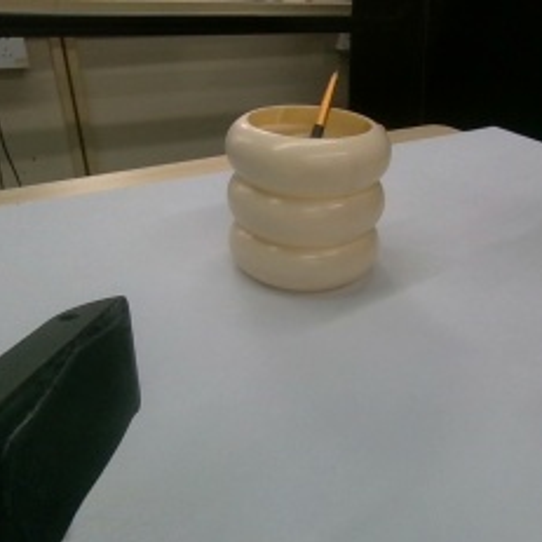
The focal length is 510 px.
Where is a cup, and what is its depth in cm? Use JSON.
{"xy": [303, 188], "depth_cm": 28.7}
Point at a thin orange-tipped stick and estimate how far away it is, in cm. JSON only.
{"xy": [329, 92], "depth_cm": 34.0}
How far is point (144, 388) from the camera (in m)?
0.249
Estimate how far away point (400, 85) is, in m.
1.526
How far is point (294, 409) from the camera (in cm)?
24.3
